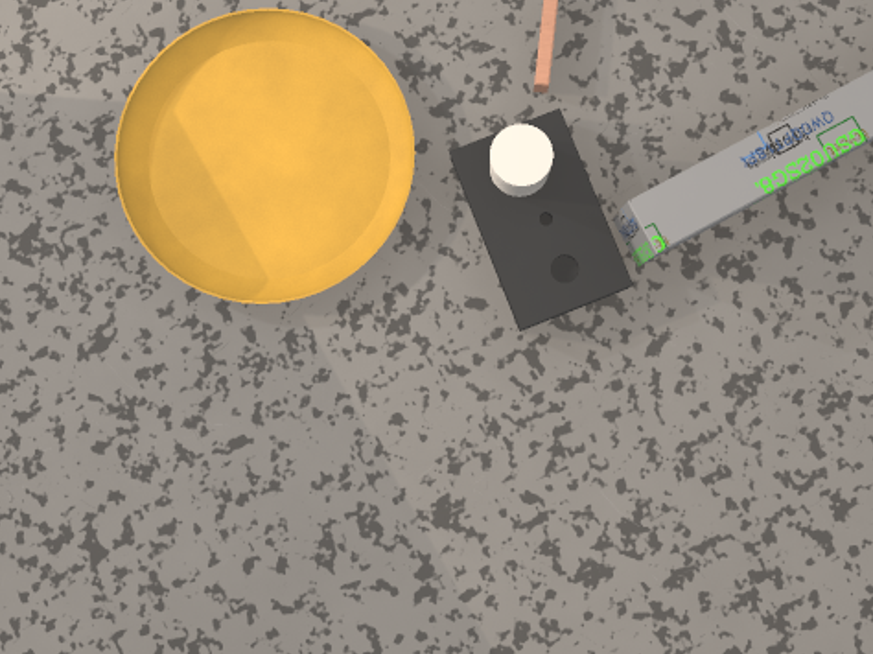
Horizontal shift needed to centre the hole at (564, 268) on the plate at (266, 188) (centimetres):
16
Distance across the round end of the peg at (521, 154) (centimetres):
3
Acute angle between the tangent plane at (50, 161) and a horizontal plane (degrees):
0
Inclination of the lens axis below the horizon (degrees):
86
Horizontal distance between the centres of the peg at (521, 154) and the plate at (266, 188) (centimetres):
12
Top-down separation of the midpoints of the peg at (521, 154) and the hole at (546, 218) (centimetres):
3
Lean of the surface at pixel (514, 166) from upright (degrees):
90
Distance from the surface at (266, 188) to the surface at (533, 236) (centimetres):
13
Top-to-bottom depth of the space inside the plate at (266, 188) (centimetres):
1
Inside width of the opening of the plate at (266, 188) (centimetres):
14
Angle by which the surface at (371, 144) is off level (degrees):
0
